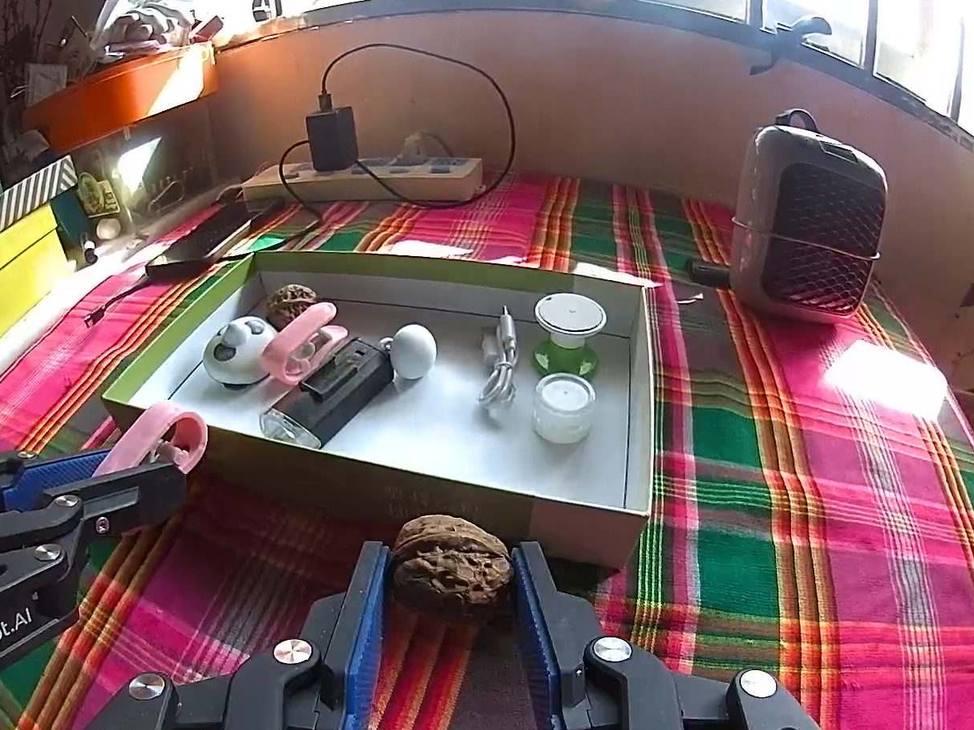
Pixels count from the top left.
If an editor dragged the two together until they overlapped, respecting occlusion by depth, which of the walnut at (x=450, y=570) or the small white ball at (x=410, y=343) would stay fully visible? the walnut
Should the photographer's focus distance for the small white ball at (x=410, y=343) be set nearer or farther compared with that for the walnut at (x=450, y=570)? farther
